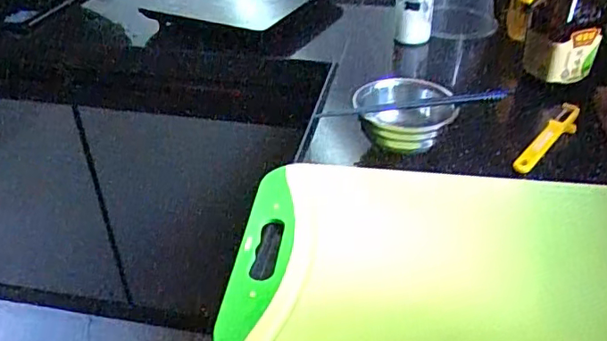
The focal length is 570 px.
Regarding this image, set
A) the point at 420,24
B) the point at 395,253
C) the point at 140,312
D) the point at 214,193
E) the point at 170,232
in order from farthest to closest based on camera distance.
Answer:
the point at 140,312, the point at 170,232, the point at 214,193, the point at 420,24, the point at 395,253

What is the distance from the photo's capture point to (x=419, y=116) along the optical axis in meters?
0.72

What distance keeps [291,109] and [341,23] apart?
0.21 metres

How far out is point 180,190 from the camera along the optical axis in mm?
1357

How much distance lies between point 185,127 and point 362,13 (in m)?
0.41

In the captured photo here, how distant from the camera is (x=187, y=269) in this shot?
1.55m

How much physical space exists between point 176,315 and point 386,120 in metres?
1.13

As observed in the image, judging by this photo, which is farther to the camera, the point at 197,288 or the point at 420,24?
the point at 197,288

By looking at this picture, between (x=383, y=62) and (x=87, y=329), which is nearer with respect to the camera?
(x=383, y=62)

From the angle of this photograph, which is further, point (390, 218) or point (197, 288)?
point (197, 288)

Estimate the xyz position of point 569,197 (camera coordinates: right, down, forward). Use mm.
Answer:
(299, 31, 635)

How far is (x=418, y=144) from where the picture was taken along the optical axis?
2.229ft

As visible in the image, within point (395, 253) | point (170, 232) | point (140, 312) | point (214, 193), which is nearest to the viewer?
point (395, 253)

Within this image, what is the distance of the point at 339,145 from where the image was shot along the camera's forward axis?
2.519 ft

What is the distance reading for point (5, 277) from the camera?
67.04 inches

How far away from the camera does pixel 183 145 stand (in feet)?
3.89

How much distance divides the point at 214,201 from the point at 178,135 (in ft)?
0.79

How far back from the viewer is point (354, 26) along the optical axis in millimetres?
987

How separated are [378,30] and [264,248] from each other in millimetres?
579

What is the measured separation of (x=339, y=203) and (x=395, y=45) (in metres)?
0.43

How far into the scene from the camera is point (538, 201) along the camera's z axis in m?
0.65

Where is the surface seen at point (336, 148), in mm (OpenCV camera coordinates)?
(44, -30, 769)

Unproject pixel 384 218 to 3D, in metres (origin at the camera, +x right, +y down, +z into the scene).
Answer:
(0.098, 0.058, 0.690)
